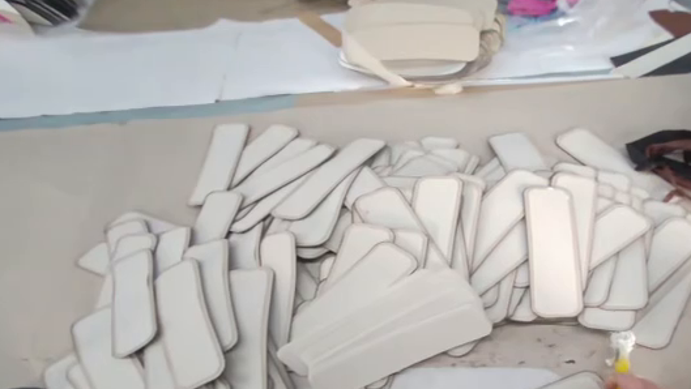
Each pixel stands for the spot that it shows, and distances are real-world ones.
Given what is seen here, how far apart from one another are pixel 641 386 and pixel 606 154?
0.504 m

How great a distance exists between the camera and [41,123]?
1.137 metres

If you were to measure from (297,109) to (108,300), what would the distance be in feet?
1.800

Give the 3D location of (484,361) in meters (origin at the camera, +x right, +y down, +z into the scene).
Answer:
(0.169, 0.278, 0.453)

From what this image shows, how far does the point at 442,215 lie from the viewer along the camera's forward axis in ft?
1.810

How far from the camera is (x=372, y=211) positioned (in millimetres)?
601

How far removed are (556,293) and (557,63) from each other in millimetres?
635

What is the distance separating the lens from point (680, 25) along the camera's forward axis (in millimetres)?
818

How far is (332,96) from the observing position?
0.953 m

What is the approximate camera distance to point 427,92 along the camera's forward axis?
89.0 centimetres

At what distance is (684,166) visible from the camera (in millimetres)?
558

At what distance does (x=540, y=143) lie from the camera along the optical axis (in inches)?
27.39

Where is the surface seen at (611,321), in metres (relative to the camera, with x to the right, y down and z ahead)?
(0.322, 0.193, 0.406)

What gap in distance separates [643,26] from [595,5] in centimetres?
11.7

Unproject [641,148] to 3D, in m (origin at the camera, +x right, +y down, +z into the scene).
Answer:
(0.467, -0.116, 0.606)

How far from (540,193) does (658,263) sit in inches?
8.27

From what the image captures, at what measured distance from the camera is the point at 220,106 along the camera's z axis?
102.0 cm
